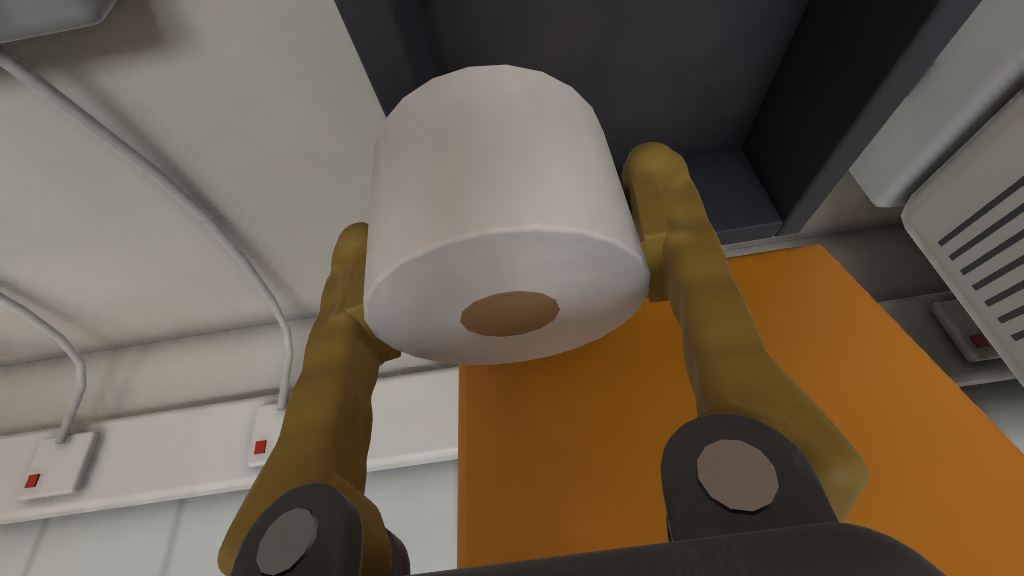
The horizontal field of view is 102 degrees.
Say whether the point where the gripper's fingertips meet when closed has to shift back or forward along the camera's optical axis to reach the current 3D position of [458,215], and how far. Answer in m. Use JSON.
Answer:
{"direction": "back", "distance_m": 0.056}

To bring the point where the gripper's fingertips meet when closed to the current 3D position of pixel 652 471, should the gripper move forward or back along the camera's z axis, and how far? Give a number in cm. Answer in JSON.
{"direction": "forward", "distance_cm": 2.0}

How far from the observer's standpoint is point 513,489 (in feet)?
0.51

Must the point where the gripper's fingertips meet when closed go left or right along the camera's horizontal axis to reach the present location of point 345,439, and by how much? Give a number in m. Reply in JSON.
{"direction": "left", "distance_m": 0.032}

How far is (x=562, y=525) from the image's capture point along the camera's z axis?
0.479ft

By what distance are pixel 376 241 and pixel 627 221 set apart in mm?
55

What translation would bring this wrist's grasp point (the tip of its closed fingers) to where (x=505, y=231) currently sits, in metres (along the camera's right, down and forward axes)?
(0.001, 0.010, -0.059)

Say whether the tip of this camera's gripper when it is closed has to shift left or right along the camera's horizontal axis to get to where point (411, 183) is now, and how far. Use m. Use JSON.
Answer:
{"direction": "left", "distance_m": 0.019}

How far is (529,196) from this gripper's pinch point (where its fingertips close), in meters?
0.06

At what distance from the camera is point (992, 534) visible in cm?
12.8

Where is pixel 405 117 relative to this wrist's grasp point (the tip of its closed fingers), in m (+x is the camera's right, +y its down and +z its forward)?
(-0.023, -0.021, -0.035)

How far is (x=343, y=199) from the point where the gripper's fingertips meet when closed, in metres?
0.27

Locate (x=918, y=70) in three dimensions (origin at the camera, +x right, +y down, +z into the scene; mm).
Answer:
(150, -80, 155)

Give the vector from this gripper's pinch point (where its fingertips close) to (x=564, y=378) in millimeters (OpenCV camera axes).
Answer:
(25, 60, 52)

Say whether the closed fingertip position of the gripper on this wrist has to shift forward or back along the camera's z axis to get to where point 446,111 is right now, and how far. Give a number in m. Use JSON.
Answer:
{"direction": "back", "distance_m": 0.041}

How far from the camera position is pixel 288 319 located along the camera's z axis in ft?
1.72

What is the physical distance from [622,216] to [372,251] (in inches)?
2.17

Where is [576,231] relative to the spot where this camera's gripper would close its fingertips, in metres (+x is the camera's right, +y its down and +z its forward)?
(0.014, 0.009, -0.056)

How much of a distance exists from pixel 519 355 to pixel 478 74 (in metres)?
0.08

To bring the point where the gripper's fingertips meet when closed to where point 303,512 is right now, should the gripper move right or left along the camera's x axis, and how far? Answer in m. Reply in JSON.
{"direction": "left", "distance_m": 0.030}
